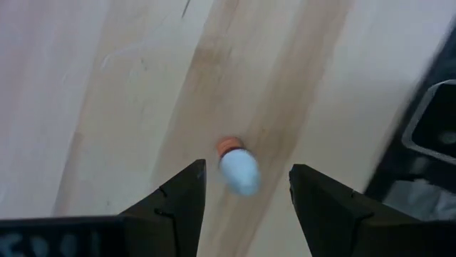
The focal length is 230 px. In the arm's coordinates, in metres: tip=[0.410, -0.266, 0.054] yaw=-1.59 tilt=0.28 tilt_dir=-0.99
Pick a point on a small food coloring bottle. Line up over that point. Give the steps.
Small food coloring bottle: pixel (239, 171)
Spot straight below the gripper: (244, 163)
Error right in the picture ≈ -0.003 m
Error up in the picture ≈ -0.004 m
Picture right, in the arm's axes = (cos(yaw), sin(yaw)) = (cos(-1.59), sin(-1.59)) = (-0.019, -1.000)
Picture up, in the arm's axes = (-sin(yaw), cos(yaw)) = (1.000, -0.019)
Move = error right · picture right + error up · picture up = -0.003 · (-0.019, -1.000) + (-0.004) · (1.000, -0.019) = (-0.004, 0.003) m
New position = tip + move = (0.410, -0.266) + (-0.004, 0.003) = (0.406, -0.263) m
Length of the move = √((-0.004)² + 0.003²) = 0.005 m
Lined up to begin with (within 0.02 m)? 0.005 < 0.02, so yes
